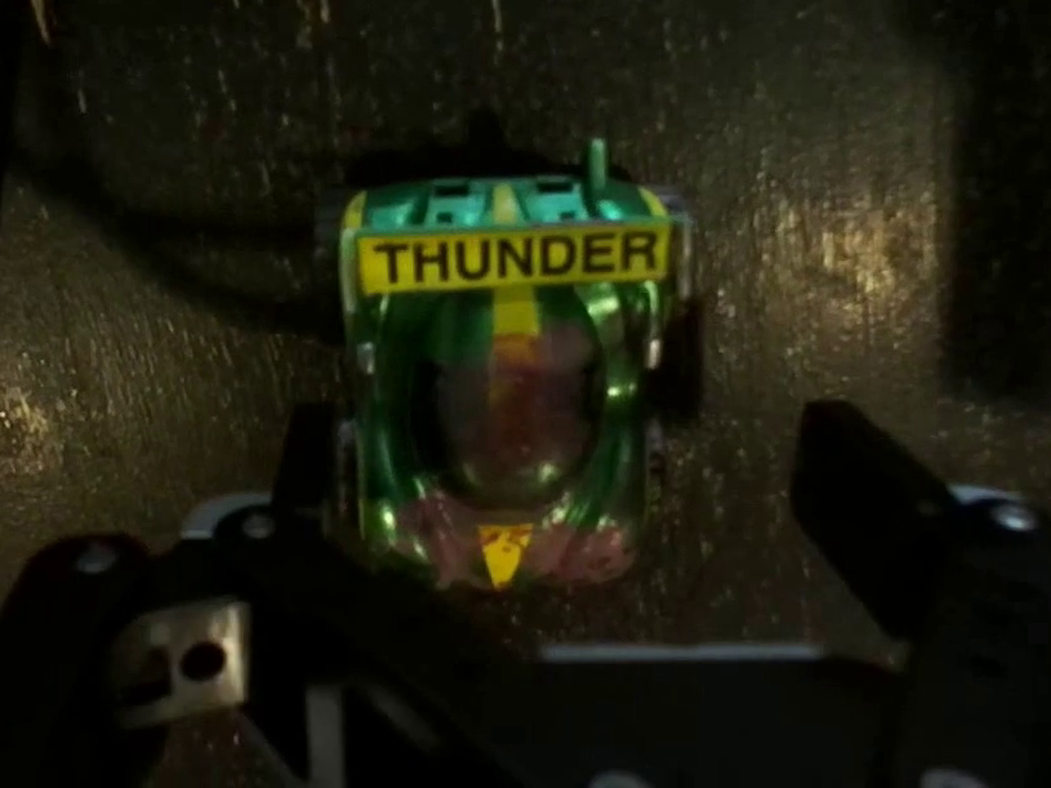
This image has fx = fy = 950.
how far is it the toy car at pixel <511, 276> to the yellow triangle at pixel <506, 541>
Give it in cm. -> 4.7 cm
Edge to edge, how wide is the toy car in cm? -> 5.0 cm
